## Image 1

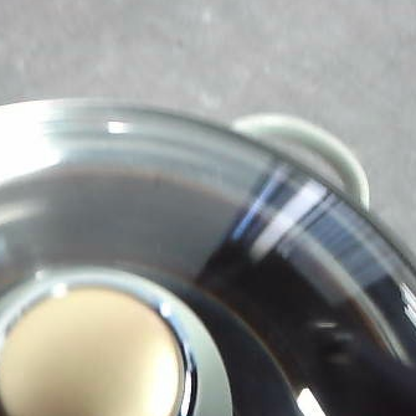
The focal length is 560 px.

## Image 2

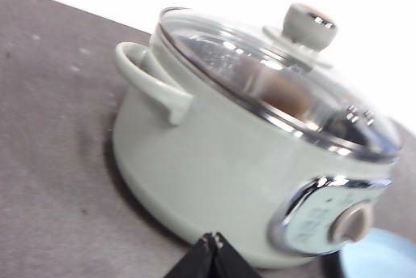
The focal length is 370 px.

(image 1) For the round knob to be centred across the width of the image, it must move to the right.
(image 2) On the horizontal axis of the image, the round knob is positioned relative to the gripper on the right.
